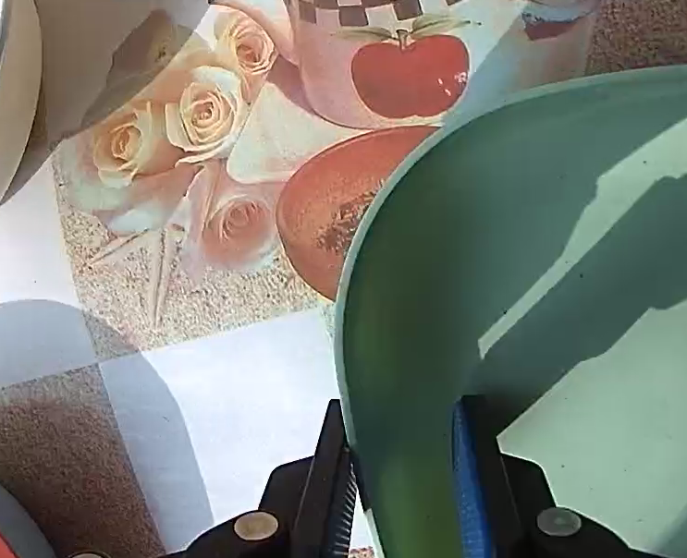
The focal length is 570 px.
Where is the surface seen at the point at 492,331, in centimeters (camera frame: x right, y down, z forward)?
(3.4, 1.2, 12.8)

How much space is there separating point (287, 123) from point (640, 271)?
110 millimetres

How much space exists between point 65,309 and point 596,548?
0.607 feet

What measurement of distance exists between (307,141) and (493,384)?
0.294ft

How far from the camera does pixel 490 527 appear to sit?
76mm

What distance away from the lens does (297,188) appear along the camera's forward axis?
0.558 ft

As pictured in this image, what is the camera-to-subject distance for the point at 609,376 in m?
0.130

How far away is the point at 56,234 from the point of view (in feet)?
0.615

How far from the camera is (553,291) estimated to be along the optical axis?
12.8 centimetres

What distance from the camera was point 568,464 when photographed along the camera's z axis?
5.18 inches

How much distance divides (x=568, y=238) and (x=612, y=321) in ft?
0.083

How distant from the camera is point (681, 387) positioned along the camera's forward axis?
127mm

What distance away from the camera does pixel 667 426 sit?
128 mm

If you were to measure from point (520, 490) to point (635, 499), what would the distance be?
68 mm

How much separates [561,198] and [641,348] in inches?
1.82

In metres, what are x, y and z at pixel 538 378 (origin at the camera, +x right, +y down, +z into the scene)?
(0.047, 0.024, 0.131)

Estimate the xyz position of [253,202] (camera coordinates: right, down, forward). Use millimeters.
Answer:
(-28, -23, 173)

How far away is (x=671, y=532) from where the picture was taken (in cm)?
12.6
